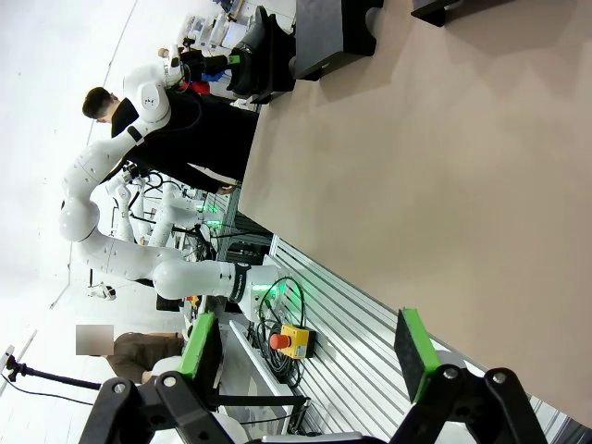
How far are the surface at 465,61 and the surface at 313,119 from each other? (Unit: centimeters) Answer in JSON.
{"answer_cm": 42.9}
The surface at 225,66 — depth? (Unit: centimeters) Answer in JSON.
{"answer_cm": 87.9}
Tell me the distance from the viewpoint to the surface at 313,119. (Unit: centimeters) Answer in JSON.
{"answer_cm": 72.8}
Which has more distance from the camera: the surface at 465,61 or the surface at 570,309? Answer in JSON.
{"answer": "surface at 465,61"}
dist the surface at 520,92 to the surface at 570,309? (Unit: centimeters) Answer in JSON.
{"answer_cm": 21.3}
Taking depth into account, what's the distance between the surface at 225,66 and the surface at 584,215? (Unit: centimeters) Answer in JSON.
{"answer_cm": 93.1}
the surface at 563,183 further from lens than the surface at 520,92
Answer in JSON.
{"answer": false}
How far back from the lens is the surface at 584,215? (Unit: centimeters) Answer in JSON.
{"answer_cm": 19.8}
